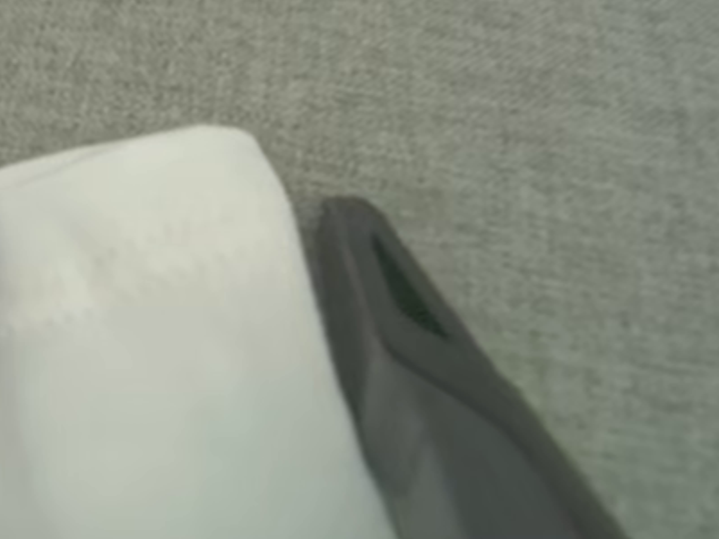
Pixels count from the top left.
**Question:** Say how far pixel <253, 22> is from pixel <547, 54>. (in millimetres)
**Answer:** approximately 38 mm

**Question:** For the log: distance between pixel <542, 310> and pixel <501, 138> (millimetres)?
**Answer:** approximately 21 mm

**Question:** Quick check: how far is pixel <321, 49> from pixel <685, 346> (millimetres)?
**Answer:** approximately 53 mm

